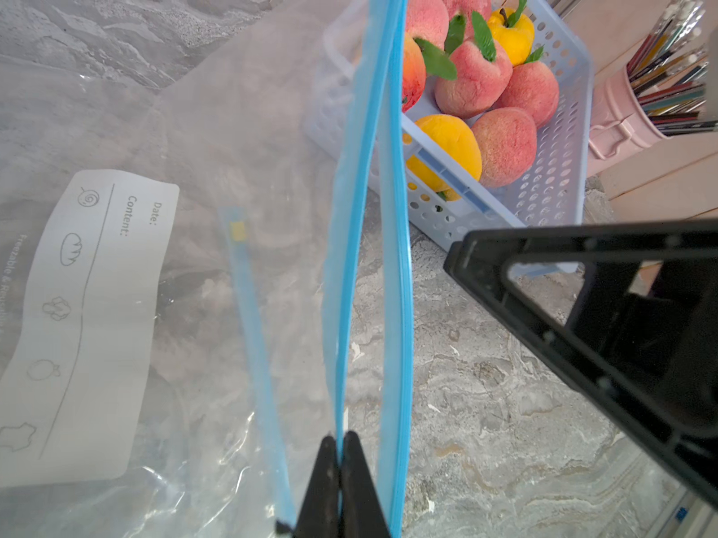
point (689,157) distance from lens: 45.3 cm
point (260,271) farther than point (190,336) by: 3.2 cm
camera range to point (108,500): 14.6 cm
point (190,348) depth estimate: 18.2 cm
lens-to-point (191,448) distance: 16.9 cm
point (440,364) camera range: 26.7 cm
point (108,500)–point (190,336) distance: 8.5 cm
